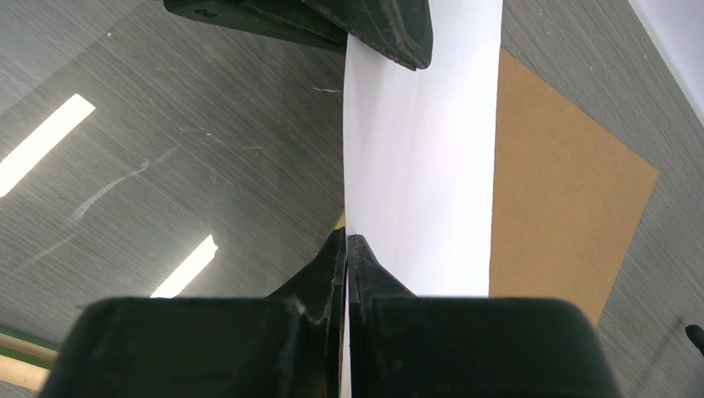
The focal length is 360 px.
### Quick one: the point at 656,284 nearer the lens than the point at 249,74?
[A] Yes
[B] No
B

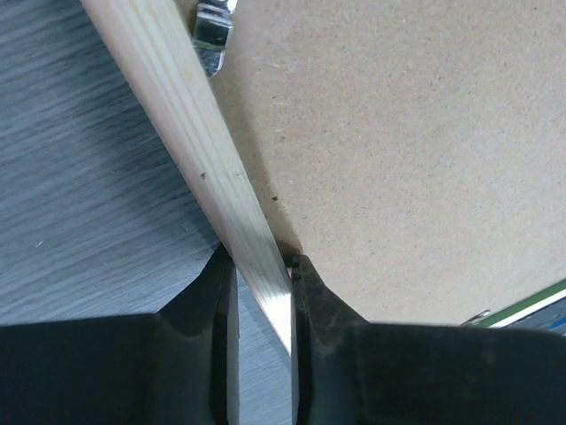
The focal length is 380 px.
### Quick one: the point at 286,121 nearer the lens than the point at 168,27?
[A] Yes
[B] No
B

